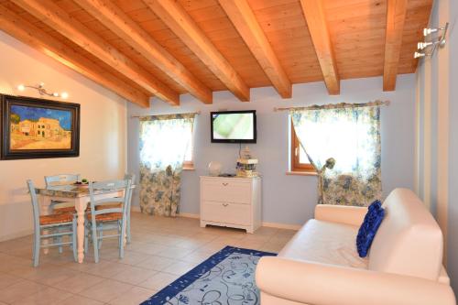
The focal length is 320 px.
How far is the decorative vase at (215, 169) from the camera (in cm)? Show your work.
Endpoints: (214, 161), (214, 176)
Actual size ≈ 23.1 cm
Apparent size = 176 - 161 = 15 px
Distance from the camera = focal length * actual size / apparent size = 320 * 23.1 / 15 = 492.8 cm
